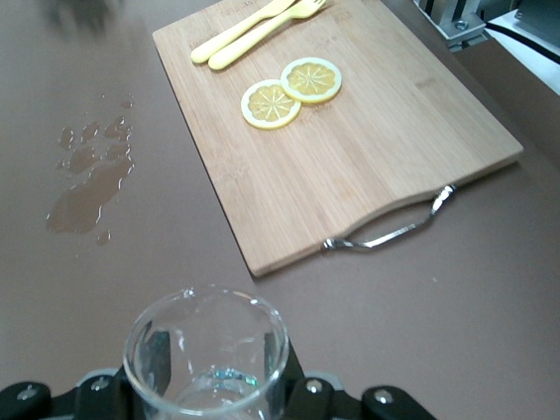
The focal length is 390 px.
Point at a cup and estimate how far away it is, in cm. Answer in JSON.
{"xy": [206, 352], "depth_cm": 15.1}
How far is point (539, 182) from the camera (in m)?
0.300
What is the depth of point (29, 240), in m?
0.379
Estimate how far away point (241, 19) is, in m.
0.429
